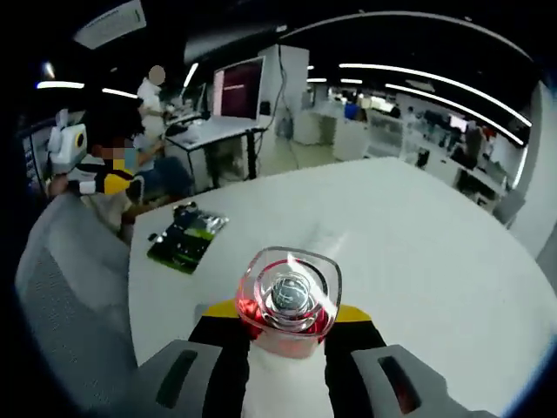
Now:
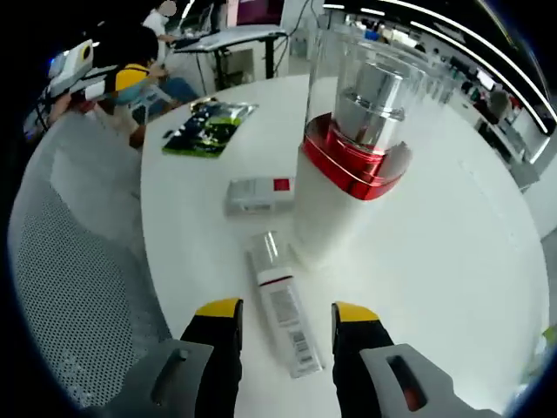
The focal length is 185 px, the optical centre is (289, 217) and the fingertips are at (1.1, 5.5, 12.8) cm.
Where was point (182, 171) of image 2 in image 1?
[162, 281]
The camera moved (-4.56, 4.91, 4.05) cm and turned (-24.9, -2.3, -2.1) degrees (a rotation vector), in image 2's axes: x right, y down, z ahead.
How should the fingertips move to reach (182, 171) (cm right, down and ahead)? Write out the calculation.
In image 1: (162, 281)
Lens distortion: too large to triangulate
Depth by eye ~ 21.7 cm
Right of the camera ~ -14.7 cm
Down from the camera ~ -6.2 cm
From the fingertips = (right, down, depth) - fingertips = (-14.7, -6.2, 21.7) - (1.1, 5.5, 12.8) = (-15.8, -11.7, 8.9) cm
Between the fingers? no
